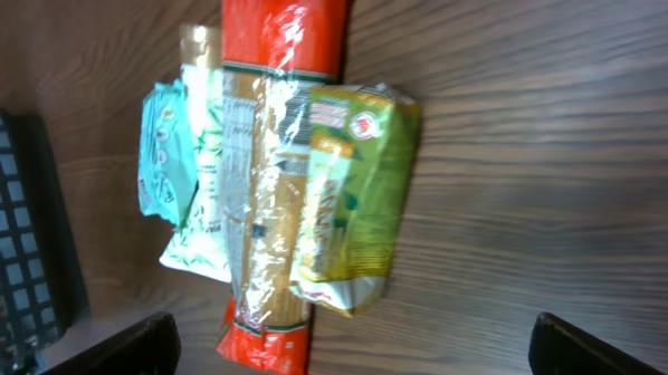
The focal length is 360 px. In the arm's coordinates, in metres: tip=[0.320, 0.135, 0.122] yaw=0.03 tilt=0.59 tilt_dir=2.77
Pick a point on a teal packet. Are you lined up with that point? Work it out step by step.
Teal packet: pixel (168, 160)
Spot straight below the gripper: (478, 220)
Error right in the picture ≈ -0.239 m
Error up in the picture ≈ 0.023 m
Picture right, in the arm's axes = (cos(yaw), sin(yaw)) = (cos(0.03), sin(0.03)) = (1.000, 0.030)
Picture up, in the arm's axes = (-sin(yaw), cos(yaw)) = (-0.030, 1.000)
Move = error right × picture right + error up × picture up = -0.239 × (1.000, 0.030) + 0.023 × (-0.030, 1.000) = (-0.240, 0.016) m
Target = tip + move = (0.320, 0.135) + (-0.240, 0.016) = (0.080, 0.151) m
Length of the move = √((-0.240)² + 0.016²) = 0.241 m
Lined up (within 0.02 m)? 0.241 ≥ 0.02, so no
